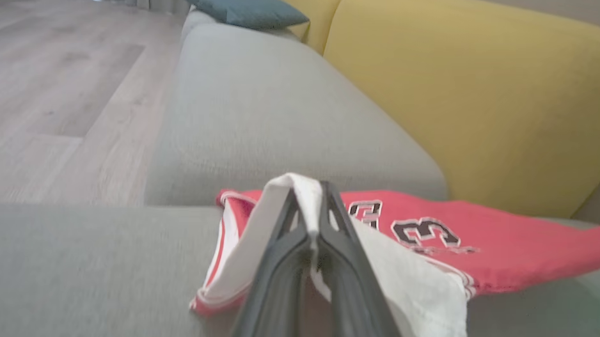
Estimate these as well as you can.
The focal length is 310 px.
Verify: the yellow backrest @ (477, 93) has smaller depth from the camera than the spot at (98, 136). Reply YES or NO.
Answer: YES
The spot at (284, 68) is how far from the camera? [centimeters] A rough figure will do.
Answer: 90 centimeters
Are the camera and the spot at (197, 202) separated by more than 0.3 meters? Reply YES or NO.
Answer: YES
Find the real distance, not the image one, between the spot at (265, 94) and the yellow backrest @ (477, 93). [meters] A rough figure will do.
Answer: 0.45 meters
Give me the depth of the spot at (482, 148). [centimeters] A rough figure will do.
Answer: 61 centimeters
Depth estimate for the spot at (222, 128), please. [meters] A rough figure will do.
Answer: 0.52 meters
